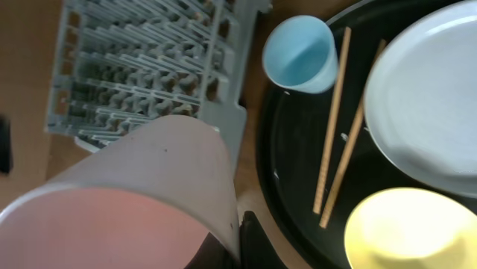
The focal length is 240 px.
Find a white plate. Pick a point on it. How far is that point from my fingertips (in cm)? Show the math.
Where the fingertips would meet: at (235, 222), depth: about 9.5 cm
White plate: at (425, 97), depth: about 26.2 cm
Ahead = object depth - fingertip depth = 26.2 - 9.5 = 16.7 cm
Right of the fingertips: about 20.6 cm
Down from the fingertips: about -7.4 cm
Total distance = sqrt(ahead^2 + right^2 + down^2) = sqrt(16.7^2 + 20.6^2 + (-7.4)^2) = 27.5 cm
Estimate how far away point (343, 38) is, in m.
0.310
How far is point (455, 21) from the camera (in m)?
0.245
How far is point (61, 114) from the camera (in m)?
0.572
